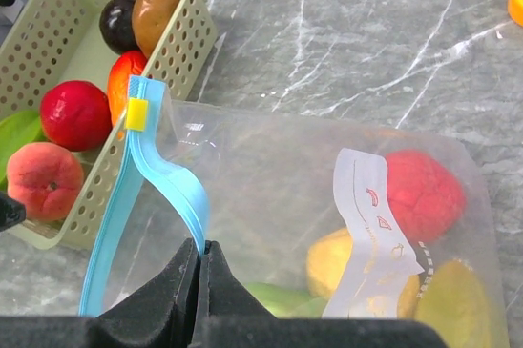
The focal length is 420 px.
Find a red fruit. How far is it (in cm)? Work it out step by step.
Pixel: (76, 117)
Edges: (69, 81), (81, 151)
Size in the image = √((81 - 69)² + (151 - 81)²) = 71 px
True size ≈ 7.1 cm
Depth = focal length × true size / size in the image = 420 × 7.1 / 71 = 42.0 cm
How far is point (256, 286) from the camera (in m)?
0.327
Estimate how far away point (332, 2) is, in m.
0.420
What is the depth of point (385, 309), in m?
0.262
